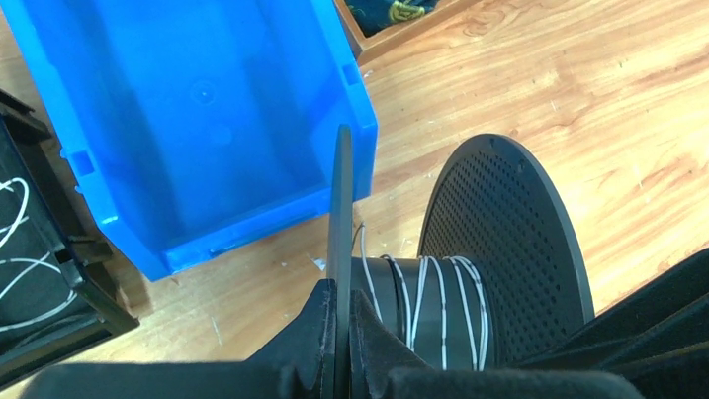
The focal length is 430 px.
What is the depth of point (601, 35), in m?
0.411
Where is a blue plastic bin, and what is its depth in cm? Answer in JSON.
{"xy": [203, 91], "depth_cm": 31.7}
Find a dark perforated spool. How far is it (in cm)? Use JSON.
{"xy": [496, 217], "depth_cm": 17.3}
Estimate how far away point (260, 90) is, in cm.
32.6
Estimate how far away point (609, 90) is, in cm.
41.4
